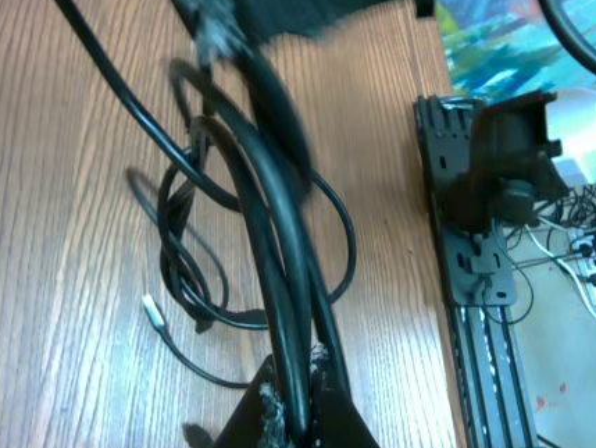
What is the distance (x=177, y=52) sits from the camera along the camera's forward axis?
0.518 m

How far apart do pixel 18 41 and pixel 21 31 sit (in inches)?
0.54

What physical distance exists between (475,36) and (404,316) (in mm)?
838

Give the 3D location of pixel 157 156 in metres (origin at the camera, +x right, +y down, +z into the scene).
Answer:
(-0.144, -0.069, 0.466)

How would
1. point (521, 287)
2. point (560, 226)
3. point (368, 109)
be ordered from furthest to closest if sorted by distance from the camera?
point (560, 226) → point (521, 287) → point (368, 109)

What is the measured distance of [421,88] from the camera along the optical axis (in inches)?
22.17

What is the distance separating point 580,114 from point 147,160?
38.5 cm

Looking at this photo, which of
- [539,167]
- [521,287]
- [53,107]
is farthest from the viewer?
[521,287]

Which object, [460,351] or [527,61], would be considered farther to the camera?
[527,61]

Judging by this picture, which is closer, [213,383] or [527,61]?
[213,383]

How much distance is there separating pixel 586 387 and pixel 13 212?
5.196 feet

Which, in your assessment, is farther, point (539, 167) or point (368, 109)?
point (368, 109)

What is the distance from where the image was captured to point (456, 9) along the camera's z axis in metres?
0.948

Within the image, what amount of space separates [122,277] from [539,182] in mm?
363

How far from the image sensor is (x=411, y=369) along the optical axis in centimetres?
42.9

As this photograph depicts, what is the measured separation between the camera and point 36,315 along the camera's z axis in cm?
39.1

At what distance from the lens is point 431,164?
0.490m

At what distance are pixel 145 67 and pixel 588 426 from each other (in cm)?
154.0

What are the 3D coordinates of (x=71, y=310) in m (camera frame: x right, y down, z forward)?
(-0.198, 0.076, 0.397)

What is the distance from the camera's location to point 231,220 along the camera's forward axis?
1.489ft

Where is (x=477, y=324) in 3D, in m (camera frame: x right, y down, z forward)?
(0.174, 0.098, 0.436)

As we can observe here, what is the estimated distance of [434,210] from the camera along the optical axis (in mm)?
477

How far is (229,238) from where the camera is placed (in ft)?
1.465
